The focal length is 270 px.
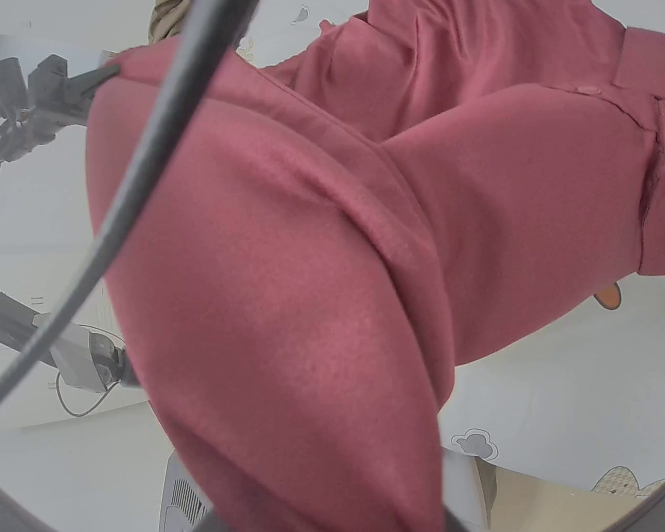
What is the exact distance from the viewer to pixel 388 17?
6.96 inches

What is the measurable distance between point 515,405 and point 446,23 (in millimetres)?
316

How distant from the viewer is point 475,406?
0.701 ft

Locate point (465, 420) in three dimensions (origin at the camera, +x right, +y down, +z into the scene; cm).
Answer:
(12.5, 14.7, 22.0)

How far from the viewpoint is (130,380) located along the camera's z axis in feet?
1.26

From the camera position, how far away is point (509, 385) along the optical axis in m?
0.20

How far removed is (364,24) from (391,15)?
2.9 centimetres

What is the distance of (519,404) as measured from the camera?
189mm

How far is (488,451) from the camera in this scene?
205 mm

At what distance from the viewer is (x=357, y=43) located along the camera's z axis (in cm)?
19.8

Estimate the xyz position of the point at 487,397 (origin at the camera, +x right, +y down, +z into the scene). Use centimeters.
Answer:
(13.7, 11.8, 20.7)

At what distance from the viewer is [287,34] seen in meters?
0.34

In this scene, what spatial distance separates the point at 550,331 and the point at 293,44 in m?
0.48

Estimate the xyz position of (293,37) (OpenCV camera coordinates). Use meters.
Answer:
(-0.060, -0.352, 0.330)

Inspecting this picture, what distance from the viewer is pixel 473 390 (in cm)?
21.5
